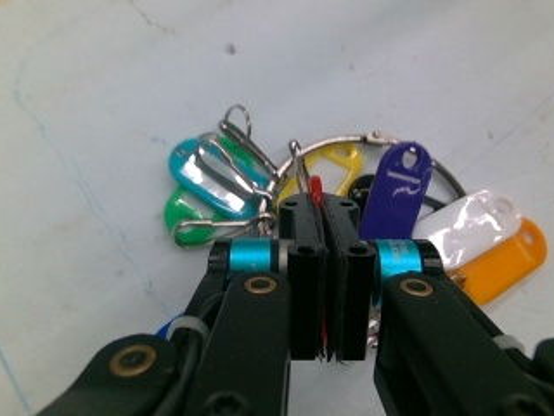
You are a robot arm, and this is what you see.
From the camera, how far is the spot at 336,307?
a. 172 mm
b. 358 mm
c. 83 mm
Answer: c
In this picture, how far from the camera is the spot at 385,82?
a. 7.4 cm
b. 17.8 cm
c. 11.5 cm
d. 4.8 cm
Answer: b
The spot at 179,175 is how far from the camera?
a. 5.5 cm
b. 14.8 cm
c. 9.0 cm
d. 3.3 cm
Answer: b
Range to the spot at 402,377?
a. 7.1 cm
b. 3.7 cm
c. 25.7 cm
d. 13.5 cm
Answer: a
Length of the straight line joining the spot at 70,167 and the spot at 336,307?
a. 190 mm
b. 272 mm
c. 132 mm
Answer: c
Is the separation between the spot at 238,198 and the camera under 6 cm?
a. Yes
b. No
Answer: b
